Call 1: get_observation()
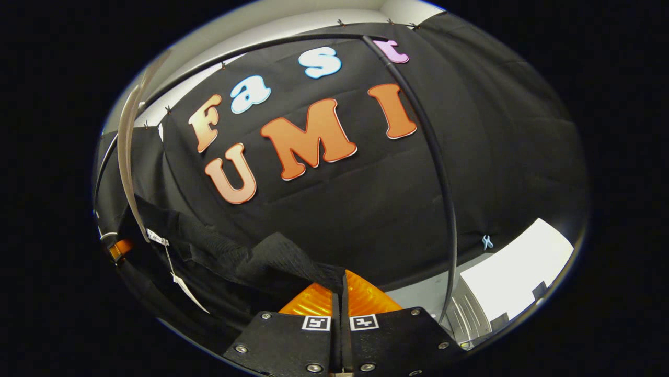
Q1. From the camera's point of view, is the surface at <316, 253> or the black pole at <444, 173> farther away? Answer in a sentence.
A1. The surface at <316, 253> is the farther one.

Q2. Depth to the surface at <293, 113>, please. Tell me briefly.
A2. Roughly 71.3 centimeters.

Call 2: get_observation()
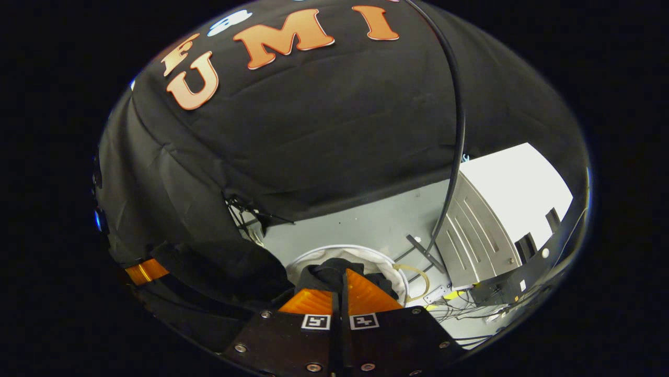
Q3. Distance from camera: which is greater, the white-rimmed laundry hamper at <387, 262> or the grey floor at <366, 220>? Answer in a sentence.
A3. The more distant is the grey floor.

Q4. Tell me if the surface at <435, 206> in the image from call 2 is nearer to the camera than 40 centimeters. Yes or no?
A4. no

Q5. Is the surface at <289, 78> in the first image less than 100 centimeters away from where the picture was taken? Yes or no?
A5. yes

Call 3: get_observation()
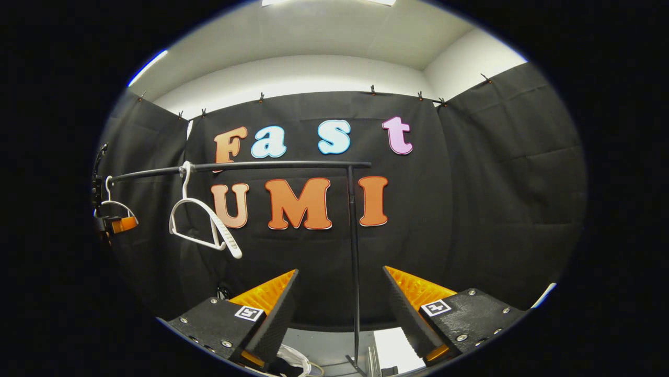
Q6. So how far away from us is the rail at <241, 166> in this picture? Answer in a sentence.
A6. Its depth is about 35.7 centimeters.

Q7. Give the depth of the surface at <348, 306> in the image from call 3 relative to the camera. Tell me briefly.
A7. 90.2 centimeters.

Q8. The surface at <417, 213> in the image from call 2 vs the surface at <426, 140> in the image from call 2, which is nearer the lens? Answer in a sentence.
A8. Pretty sure it's the surface at <426, 140> in the image from call 2.

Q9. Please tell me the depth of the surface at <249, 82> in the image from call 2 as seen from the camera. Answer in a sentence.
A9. I'd estimate 48.7 centimeters.

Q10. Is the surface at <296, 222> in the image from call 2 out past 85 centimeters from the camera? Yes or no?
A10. yes

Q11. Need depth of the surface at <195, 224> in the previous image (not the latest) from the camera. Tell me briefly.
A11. 76.3 centimeters.

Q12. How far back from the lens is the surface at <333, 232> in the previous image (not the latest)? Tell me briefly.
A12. 114.3 centimeters from the camera.

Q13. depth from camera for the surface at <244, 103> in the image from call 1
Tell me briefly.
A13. About 69.7 centimeters from the camera.

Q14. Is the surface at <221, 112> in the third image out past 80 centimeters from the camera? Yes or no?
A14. yes

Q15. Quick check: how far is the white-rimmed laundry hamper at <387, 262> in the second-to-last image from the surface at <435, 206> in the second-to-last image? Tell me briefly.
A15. Around 79.0 centimeters, point to point.

